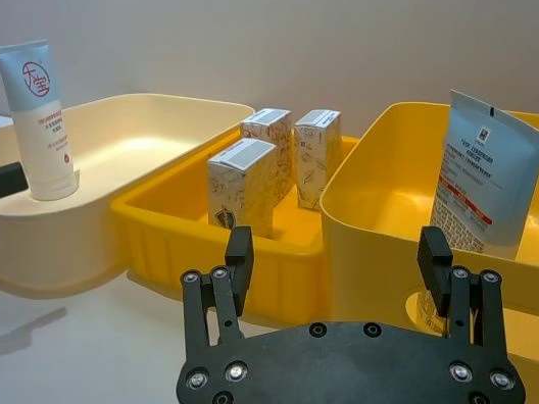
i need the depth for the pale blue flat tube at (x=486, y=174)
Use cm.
20.6cm
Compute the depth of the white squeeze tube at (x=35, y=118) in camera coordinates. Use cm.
42.3cm
